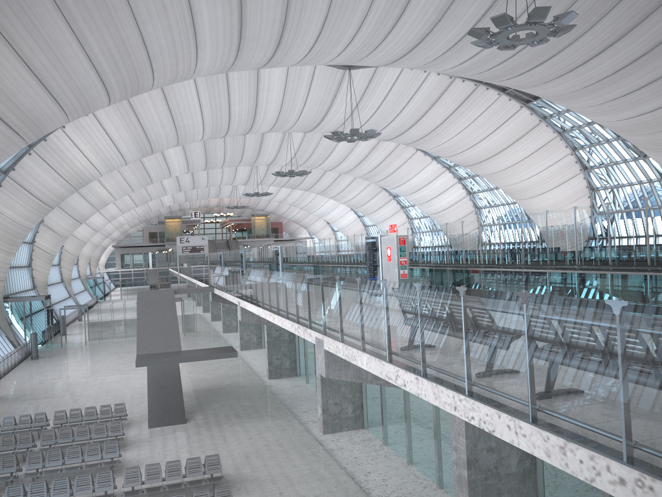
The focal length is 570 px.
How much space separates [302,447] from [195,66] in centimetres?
1802

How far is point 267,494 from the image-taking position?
1546 centimetres

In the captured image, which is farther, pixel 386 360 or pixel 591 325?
pixel 386 360

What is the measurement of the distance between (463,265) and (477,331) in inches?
470

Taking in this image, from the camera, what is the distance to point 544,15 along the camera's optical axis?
65.4ft

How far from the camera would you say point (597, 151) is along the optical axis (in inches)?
1841

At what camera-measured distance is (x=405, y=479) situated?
16.2 m

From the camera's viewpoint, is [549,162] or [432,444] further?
[549,162]

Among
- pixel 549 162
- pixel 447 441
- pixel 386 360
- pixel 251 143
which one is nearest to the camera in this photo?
pixel 386 360

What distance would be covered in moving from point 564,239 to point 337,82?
31205mm

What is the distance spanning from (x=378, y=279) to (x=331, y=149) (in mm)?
47343

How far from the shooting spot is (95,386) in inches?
1188

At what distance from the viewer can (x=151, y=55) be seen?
24271 mm

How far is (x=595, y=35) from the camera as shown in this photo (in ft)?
95.9

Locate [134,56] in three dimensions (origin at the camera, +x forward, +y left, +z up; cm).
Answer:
(2374, 812, 794)

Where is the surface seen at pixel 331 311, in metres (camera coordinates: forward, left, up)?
(9.64, -0.01, -1.06)

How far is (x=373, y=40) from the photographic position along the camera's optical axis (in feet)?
94.5

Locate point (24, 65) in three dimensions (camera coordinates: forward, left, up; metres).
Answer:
(21.16, 11.30, 6.74)

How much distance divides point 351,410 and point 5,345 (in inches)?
1169

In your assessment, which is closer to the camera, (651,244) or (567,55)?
(651,244)

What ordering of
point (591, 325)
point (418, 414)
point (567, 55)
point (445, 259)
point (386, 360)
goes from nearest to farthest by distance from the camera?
point (591, 325)
point (386, 360)
point (418, 414)
point (445, 259)
point (567, 55)

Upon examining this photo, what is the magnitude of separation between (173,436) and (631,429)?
64.7 ft

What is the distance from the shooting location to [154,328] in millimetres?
23740
